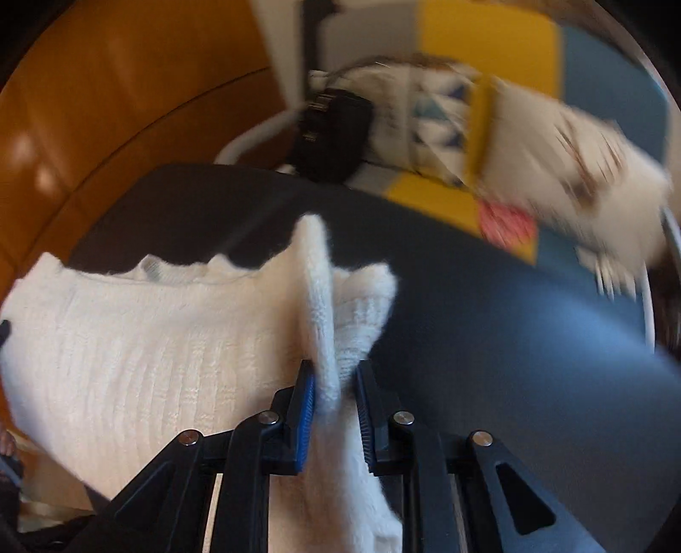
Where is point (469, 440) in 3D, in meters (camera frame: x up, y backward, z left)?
(-0.045, -0.065, -0.041)

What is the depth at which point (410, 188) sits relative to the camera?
1.926ft

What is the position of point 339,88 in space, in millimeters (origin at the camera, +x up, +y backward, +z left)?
(522, -525, -4)

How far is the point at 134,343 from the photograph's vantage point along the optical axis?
0.212 metres

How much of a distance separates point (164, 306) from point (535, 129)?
0.656 metres

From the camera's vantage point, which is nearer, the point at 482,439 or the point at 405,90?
the point at 482,439

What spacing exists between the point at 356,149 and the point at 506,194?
371mm

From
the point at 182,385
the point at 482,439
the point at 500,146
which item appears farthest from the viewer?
the point at 500,146

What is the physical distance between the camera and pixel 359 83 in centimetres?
48.5

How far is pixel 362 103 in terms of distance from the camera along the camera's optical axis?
502mm

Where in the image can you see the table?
(490, 339)

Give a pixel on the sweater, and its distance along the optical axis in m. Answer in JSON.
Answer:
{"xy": [149, 339], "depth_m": 0.213}

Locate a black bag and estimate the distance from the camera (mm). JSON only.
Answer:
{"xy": [332, 127], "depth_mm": 519}

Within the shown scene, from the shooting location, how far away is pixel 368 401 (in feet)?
0.297

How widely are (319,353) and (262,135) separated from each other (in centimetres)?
74.7

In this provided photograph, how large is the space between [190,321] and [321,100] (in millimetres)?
601

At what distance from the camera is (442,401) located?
0.169 metres

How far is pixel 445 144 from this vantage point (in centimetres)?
48.6

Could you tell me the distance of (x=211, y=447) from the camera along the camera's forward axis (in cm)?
6.8

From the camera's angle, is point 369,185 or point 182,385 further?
point 369,185
